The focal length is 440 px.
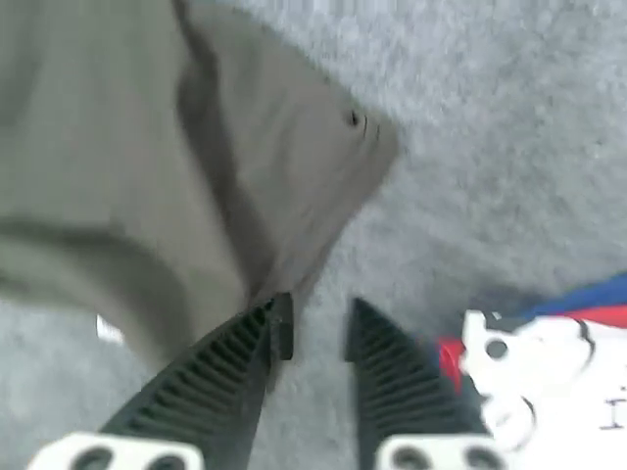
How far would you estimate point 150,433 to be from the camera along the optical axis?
80 mm

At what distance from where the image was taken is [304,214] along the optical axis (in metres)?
0.216

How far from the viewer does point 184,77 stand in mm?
195

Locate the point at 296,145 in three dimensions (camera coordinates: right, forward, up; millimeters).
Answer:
(-12, 209, 43)

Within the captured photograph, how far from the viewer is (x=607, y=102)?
0.233 m

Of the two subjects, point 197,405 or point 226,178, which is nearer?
point 197,405

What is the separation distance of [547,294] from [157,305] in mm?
209

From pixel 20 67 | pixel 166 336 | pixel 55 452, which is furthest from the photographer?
pixel 166 336

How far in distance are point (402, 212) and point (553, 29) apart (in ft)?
0.383

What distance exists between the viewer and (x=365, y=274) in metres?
0.229

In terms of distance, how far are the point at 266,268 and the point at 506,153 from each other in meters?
0.136

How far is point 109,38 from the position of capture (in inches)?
7.35

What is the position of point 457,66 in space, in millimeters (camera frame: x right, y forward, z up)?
(65, 214, 82)

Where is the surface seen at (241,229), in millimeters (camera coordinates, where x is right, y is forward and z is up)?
(-39, 213, 3)

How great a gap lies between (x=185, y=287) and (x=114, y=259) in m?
0.034

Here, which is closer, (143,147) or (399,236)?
(143,147)

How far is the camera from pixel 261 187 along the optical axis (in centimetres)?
21.0

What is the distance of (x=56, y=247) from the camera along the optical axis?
0.200m

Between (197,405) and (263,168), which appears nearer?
(197,405)

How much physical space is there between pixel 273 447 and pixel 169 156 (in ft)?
0.530

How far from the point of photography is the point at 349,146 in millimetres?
213

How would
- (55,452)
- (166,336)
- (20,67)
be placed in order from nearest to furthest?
(55,452), (20,67), (166,336)

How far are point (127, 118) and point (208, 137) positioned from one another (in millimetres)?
35
